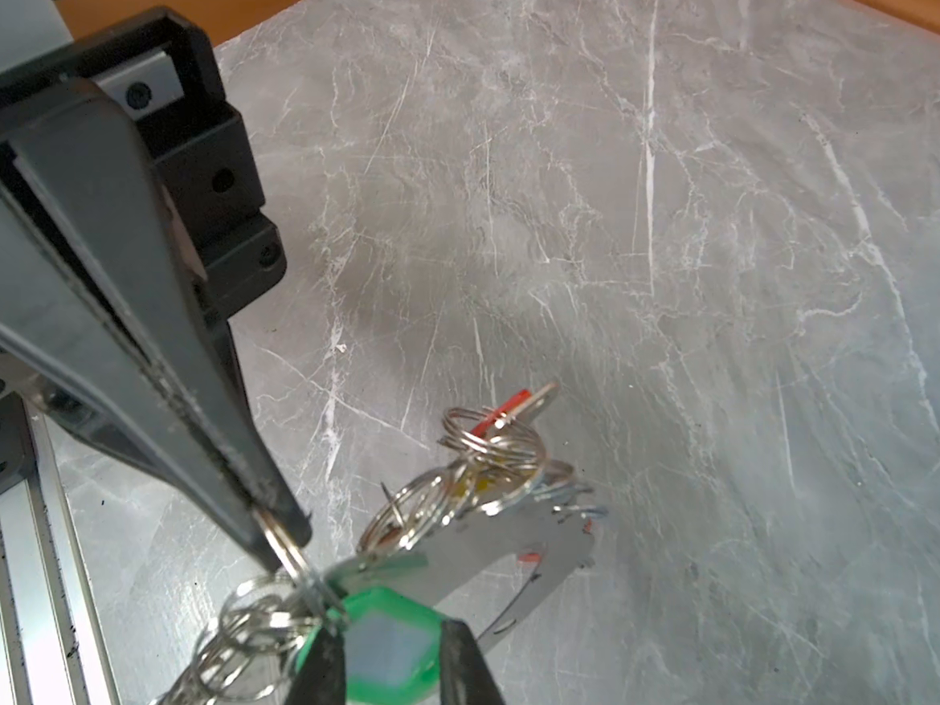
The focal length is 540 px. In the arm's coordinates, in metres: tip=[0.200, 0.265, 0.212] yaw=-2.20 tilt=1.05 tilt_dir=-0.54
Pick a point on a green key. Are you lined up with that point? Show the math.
Green key: at (390, 657)
Where the gripper would land if lowered vertically: (397, 653)
Gap right in the picture ≈ -0.001 m
Gap up in the picture ≈ -0.001 m
Picture right, in the arm's axes = (cos(yaw), sin(yaw)) = (cos(-2.20), sin(-2.20)) = (-0.589, -0.808)
Picture up, in the arm's axes = (-sin(yaw), cos(yaw)) = (0.808, -0.589)
Move = gap right × picture right + gap up × picture up = -0.001 × (-0.589, -0.808) + (-0.001) × (0.808, -0.589) = (0.000, 0.001) m
New position = tip + move = (0.200, 0.265) + (0.000, 0.001) = (0.200, 0.266) m
Distance to move = √(0.000² + 0.001²) = 0.001 m
Lined up (within 0.02 m)? 0.001 < 0.02, so yes
